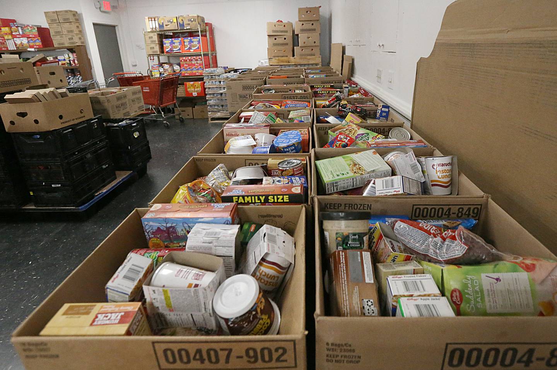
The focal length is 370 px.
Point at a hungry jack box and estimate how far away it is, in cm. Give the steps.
Pixel: (99, 320)
Opposite edges: (44, 326), (146, 319)
Apparent span = √((146 - 44)² + (326 - 319)²) = 102 px
Real span ≈ 14.7 cm
Depth = focal length · real span / apparent span = 370 · 14.7 / 102 = 53.3 cm
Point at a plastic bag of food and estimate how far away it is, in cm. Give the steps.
Pixel: (443, 243)
Opposite edges: (388, 223), (503, 258)
Apparent span = √((503 - 388)² + (258 - 223)²) = 120 px
Real span ≈ 21.6 cm
Depth = focal length · real span / apparent span = 370 · 21.6 / 120 = 66.6 cm
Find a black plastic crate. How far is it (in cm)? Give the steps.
Pixel: (59, 141)
Opposite edges: (16, 149), (105, 132)
Apparent span = √((105 - 16)² + (149 - 132)²) = 91 px
Real span ≈ 43.3 cm
Depth = focal length · real span / apparent span = 370 · 43.3 / 91 = 176.1 cm
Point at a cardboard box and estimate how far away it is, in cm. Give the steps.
Pixel: (161, 344)
Opposite edges: (14, 333), (303, 288)
Apparent span = √((303 - 14)² + (333 - 288)²) = 292 px
Real span ≈ 40.9 cm
Depth = focal length · real span / apparent span = 370 · 40.9 / 292 = 51.8 cm
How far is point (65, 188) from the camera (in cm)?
183.3
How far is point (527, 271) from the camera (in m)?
0.553
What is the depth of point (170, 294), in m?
0.564
